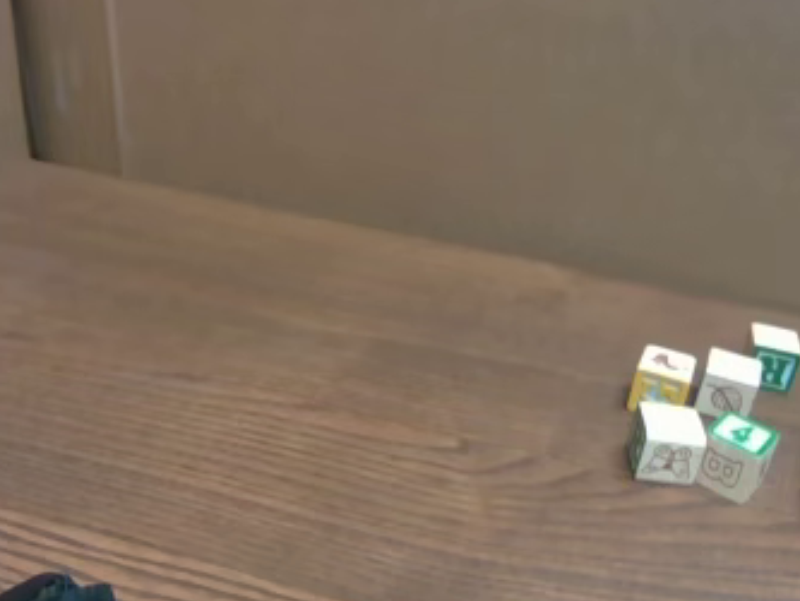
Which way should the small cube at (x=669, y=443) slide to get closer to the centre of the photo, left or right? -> left
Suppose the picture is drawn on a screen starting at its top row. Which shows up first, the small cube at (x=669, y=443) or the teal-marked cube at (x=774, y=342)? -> the teal-marked cube
